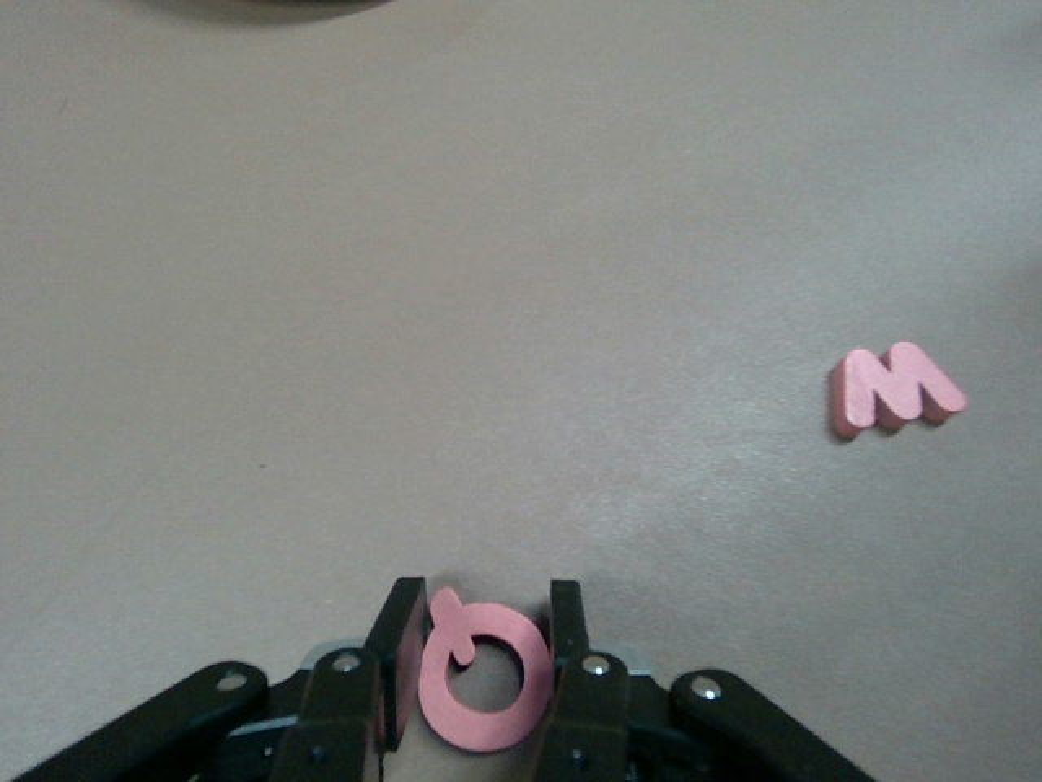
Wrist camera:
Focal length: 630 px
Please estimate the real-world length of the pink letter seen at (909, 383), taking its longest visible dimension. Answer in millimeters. 35 millimeters.
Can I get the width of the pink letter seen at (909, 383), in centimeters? 2.4 centimeters.
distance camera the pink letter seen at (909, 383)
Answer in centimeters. 18.2 centimeters.
